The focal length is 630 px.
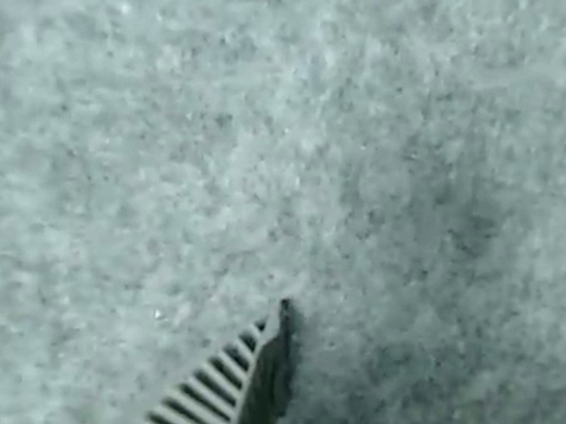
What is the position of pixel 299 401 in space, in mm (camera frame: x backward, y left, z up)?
(-131, -3, -40)

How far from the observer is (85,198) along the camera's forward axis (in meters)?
0.117

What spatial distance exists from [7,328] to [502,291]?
0.322 feet

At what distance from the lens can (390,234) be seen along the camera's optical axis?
12.7 centimetres

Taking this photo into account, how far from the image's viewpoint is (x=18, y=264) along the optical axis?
0.117 m

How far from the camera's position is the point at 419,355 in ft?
0.436

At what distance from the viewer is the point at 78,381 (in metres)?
0.122

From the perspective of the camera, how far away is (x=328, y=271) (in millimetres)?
126

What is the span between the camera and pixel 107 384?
0.123m

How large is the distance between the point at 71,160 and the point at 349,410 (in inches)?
2.93

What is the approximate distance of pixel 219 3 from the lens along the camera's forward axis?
115 millimetres

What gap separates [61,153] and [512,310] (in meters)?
0.096

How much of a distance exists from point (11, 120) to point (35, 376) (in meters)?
0.046

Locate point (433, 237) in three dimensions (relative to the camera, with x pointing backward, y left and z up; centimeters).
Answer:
(-12.8, -3.1, -0.5)

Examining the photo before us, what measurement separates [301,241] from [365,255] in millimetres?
14

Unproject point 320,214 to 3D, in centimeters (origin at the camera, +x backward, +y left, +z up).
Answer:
(-12.4, -0.7, -0.1)

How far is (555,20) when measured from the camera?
0.407 feet
